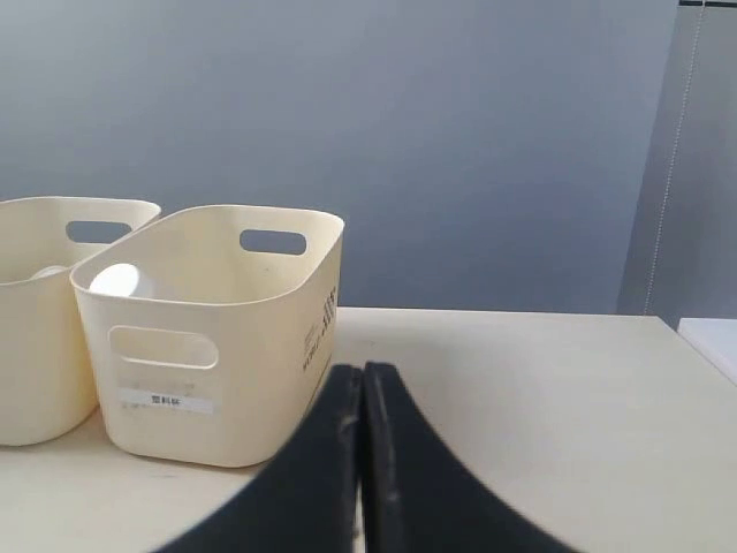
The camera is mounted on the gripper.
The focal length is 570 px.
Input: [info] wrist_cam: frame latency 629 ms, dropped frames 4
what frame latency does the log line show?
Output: the log line shows a frame latency of 629 ms.
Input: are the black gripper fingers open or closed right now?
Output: they look closed
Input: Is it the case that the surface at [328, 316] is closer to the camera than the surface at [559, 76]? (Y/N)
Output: Y
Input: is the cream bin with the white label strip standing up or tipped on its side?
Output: it's standing upright on the table.
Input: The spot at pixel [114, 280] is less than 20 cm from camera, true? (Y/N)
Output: N
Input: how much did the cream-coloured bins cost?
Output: i can't tell the price of the bins from a photo.
